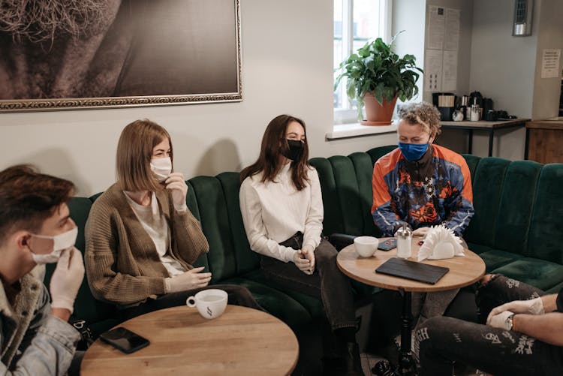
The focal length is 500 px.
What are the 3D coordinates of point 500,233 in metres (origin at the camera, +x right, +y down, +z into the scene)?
(1.25, 0.26, 2.84)

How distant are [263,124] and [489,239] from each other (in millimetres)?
1478

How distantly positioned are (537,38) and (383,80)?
1.70 m

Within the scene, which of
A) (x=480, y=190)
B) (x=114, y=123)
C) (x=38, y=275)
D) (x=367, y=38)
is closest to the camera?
(x=38, y=275)

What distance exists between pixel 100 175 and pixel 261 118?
38.8 inches

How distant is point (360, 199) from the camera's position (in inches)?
117

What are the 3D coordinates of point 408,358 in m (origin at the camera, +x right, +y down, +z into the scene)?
(0.53, 0.71, 2.06)

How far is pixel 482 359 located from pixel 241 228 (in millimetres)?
1285

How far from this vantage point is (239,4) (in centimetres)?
261

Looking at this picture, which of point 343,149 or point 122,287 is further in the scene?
point 343,149

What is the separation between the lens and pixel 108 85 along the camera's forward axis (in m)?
2.22

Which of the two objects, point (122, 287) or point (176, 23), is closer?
point (122, 287)

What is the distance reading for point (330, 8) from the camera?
3.12 m

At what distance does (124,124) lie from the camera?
2.31 m

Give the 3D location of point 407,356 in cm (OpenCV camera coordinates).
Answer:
(52, 70, 206)

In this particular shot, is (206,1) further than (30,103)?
Yes

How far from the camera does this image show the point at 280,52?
9.46ft

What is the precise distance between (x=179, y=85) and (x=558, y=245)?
2142 mm

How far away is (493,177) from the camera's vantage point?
114 inches

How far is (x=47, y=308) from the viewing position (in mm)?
1280

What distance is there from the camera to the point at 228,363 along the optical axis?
1.26m

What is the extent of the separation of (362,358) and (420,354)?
77cm

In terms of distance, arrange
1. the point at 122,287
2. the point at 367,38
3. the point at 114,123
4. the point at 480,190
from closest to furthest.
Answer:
the point at 122,287
the point at 114,123
the point at 480,190
the point at 367,38
